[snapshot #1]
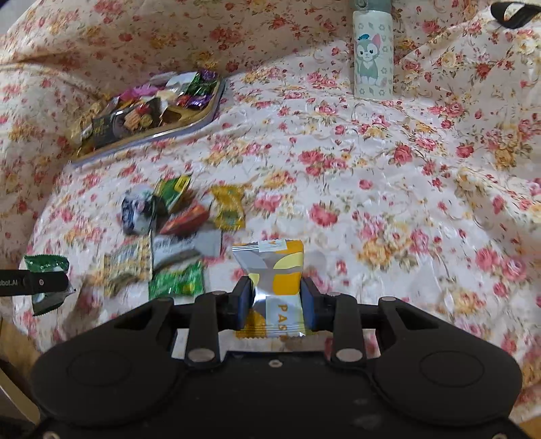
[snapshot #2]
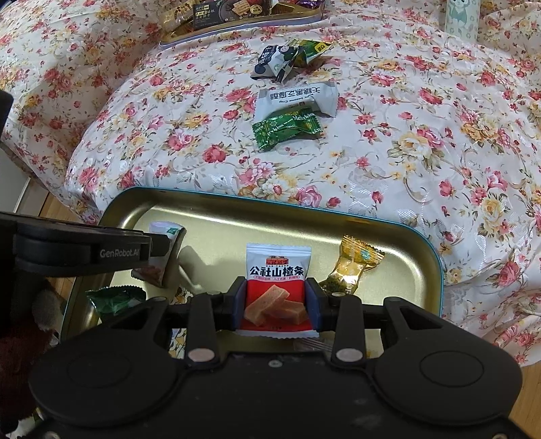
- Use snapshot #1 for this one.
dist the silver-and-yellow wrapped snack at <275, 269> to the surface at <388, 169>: 0.190 meters
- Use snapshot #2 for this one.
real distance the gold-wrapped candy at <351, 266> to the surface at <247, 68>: 0.272 meters
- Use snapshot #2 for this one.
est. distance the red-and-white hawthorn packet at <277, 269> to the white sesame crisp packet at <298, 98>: 0.154 meters
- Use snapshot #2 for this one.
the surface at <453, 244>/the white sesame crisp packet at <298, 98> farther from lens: The white sesame crisp packet at <298, 98>
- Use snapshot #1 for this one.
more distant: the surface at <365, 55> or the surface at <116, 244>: The surface at <365, 55>
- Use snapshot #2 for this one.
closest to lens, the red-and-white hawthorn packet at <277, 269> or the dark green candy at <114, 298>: The red-and-white hawthorn packet
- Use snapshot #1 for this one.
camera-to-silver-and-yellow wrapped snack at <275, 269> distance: 0.144 meters
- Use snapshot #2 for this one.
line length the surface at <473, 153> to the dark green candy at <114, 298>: 0.347 meters
